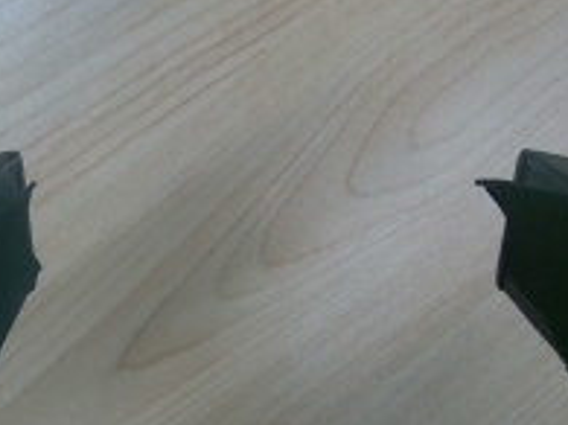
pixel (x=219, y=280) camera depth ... 16.9 cm.
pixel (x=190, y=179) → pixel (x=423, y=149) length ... 6.6 cm.
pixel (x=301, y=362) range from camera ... 17.3 cm.
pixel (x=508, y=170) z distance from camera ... 18.7 cm.
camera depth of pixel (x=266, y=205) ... 17.2 cm.
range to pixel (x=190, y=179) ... 16.7 cm.
